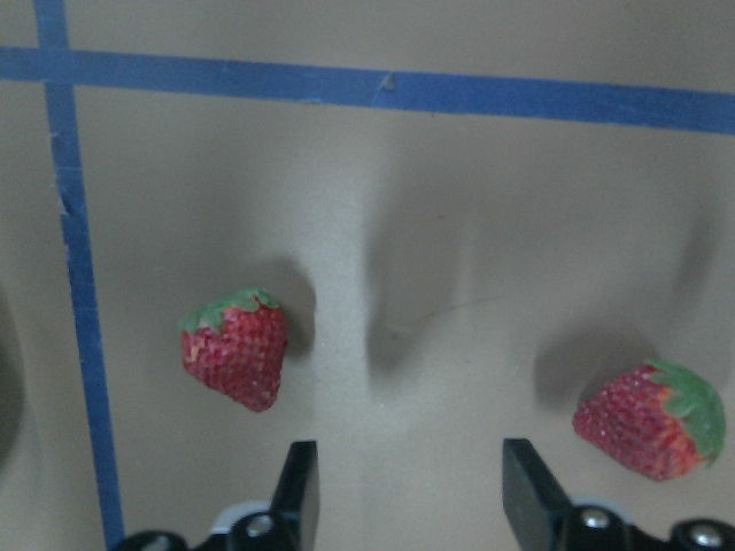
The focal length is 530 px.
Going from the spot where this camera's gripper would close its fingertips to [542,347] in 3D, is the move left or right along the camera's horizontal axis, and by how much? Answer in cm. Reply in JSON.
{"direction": "right", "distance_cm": 4.1}

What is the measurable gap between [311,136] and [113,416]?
0.425ft

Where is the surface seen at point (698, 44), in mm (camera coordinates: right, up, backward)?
(81, 58, -131)

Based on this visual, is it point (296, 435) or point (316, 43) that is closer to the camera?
point (316, 43)

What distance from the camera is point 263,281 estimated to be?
17.0 cm

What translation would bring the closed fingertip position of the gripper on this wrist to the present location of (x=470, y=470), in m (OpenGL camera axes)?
(0.022, -0.008, -0.021)

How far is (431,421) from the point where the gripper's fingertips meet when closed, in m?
0.022

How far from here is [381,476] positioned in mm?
188

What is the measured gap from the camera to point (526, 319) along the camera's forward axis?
0.528 feet

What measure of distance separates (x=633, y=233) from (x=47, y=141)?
177mm

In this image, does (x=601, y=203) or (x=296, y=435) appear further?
(x=296, y=435)

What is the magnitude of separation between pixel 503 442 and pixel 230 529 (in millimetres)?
99

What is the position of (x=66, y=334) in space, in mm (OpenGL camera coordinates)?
(-108, -20, -189)

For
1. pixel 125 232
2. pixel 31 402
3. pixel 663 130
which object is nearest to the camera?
pixel 663 130

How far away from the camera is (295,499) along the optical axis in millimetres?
122

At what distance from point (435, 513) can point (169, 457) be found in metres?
0.101

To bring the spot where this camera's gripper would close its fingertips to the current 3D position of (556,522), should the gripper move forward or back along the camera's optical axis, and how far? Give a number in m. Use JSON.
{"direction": "back", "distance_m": 0.046}

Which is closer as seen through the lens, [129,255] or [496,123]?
[496,123]

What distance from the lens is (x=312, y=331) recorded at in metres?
0.173

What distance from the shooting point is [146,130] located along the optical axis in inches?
6.29

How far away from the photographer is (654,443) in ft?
0.451

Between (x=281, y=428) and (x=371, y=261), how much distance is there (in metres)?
0.071

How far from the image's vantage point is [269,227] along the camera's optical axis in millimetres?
164

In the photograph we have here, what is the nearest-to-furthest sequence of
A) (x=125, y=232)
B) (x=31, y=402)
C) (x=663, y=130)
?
(x=663, y=130) < (x=125, y=232) < (x=31, y=402)

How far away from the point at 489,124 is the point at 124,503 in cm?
19.7

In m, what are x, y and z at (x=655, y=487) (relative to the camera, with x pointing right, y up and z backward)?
(0.093, -0.069, -0.174)

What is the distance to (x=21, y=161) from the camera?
0.556 feet
